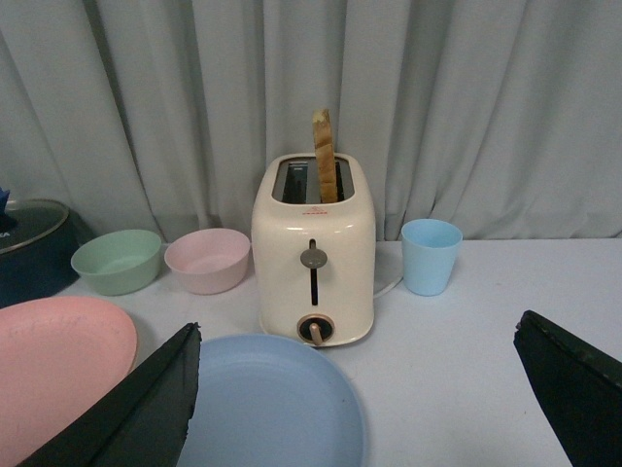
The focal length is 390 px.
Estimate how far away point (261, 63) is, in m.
0.47
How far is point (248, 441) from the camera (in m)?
0.34
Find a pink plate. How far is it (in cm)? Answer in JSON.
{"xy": [68, 347], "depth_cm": 43.7}
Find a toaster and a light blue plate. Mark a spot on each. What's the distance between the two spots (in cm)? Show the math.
Toaster: at (314, 248), depth ≈ 35.5 cm
Light blue plate: at (277, 406), depth ≈ 36.9 cm
Offset across the image ≈ 15.5 cm
Depth offset = 36.9 - 35.5 = 1.4 cm
Distance = √(offset across the image² + depth offset²) = √(15.5² + 1.4²) = 15.6 cm
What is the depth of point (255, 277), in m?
0.55
